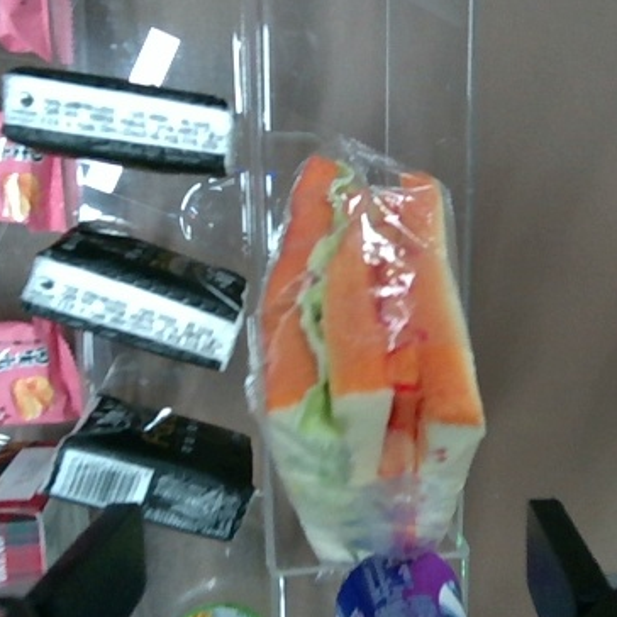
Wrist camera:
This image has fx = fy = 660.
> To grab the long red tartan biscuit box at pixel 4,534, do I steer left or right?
left
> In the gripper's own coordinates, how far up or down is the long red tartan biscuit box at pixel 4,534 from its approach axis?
0.066 m down
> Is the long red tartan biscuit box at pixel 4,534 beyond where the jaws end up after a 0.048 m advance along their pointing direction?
Yes
